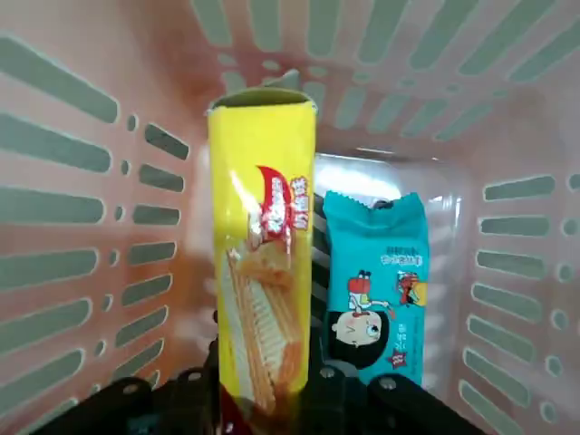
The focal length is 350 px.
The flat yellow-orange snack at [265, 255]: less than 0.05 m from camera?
No.
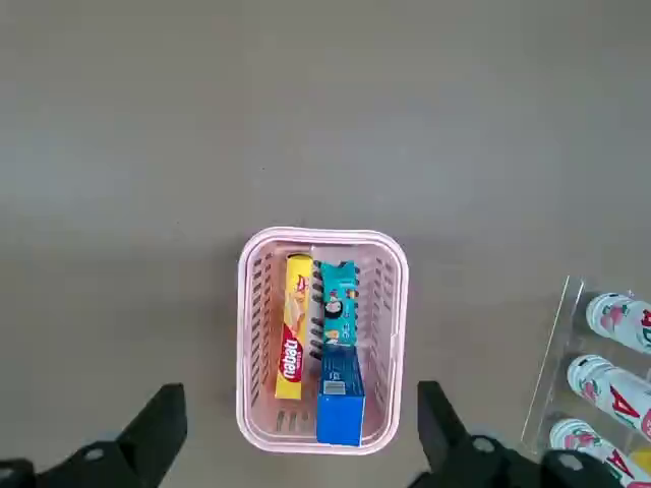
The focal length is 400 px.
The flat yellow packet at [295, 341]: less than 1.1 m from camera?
Yes.
